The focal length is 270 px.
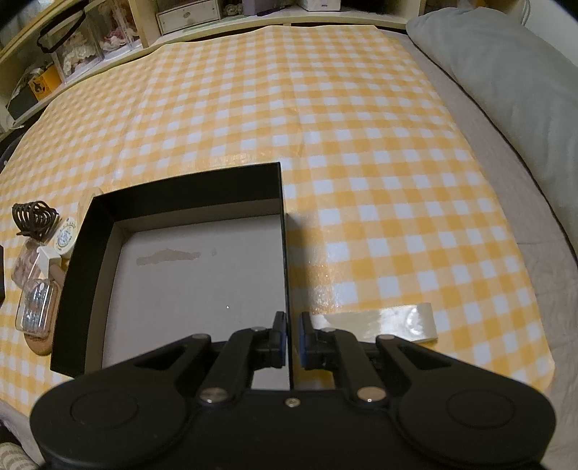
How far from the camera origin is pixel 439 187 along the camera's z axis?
0.27m

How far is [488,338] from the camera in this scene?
0.19 meters

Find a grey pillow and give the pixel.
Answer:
(505,72)

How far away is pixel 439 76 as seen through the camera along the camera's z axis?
38.6 centimetres

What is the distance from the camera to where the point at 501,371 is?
0.17 metres

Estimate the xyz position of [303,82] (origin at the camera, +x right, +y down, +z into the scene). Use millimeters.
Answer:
(13, -260, 361)

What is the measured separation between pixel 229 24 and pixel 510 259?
0.72m

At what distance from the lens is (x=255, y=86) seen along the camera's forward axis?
364 millimetres

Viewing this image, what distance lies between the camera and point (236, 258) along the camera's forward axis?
24.2 cm

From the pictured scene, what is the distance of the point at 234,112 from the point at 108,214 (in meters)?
0.22

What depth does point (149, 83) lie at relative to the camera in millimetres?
389

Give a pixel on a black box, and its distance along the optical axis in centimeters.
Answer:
[188, 195], 23.2 centimeters

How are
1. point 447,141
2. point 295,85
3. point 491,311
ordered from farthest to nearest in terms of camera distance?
point 295,85 → point 447,141 → point 491,311

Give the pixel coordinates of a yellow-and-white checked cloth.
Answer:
(361, 145)

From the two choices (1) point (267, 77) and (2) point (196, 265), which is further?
(1) point (267, 77)

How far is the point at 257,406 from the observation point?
5.2 centimetres

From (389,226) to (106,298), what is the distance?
11.66 inches

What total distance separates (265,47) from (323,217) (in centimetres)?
40.6

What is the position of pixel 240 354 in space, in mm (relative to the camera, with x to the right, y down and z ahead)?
(-16, 32, 76)

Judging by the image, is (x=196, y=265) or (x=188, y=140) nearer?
(x=196, y=265)
